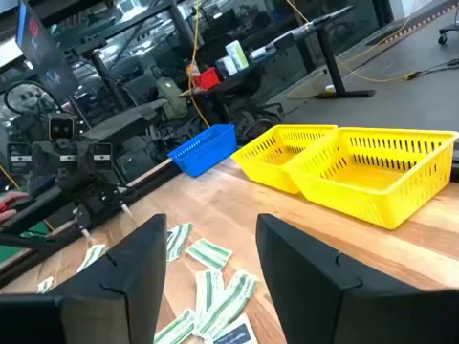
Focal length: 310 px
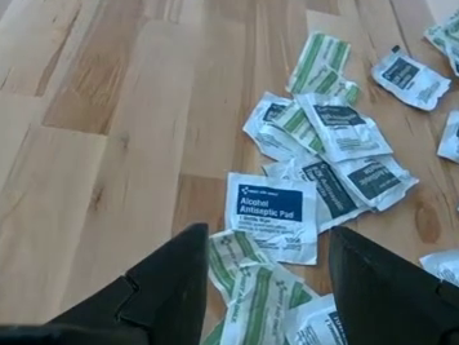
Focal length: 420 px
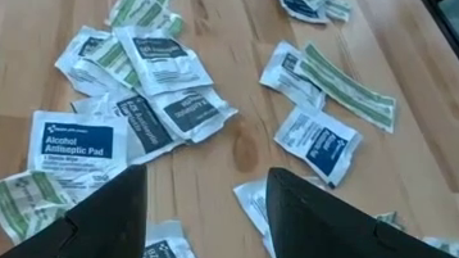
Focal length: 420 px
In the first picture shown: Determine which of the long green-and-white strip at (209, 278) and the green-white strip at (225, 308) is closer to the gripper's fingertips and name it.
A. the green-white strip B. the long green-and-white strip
A
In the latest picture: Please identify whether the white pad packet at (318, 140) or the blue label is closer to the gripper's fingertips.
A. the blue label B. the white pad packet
A
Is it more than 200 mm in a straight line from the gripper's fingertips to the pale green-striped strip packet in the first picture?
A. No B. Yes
B
